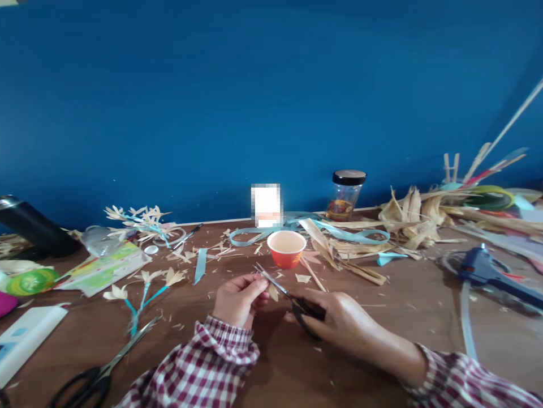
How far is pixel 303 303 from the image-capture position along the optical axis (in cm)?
27.6

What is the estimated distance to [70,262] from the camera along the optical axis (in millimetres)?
397

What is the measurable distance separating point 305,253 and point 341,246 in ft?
0.300

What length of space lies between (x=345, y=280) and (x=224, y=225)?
1.130 ft

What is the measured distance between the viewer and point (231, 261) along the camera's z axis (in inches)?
15.60

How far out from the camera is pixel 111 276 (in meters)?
0.339

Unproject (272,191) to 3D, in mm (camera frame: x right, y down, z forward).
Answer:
(0, -45, 490)

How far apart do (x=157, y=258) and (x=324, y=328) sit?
38.8 centimetres

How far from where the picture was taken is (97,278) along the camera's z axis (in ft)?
1.100

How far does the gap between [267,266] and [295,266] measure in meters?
0.060

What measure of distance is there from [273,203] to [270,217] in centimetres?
5.1

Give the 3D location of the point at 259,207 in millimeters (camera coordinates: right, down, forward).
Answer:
(-34, 11, 484)

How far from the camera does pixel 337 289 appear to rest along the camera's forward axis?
34.2 cm

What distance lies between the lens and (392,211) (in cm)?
54.8

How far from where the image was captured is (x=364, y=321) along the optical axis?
0.760ft

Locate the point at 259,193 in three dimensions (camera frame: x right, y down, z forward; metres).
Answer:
(-0.035, -0.038, 0.484)

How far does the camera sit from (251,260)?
0.402 metres

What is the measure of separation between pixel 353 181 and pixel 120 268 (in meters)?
0.595
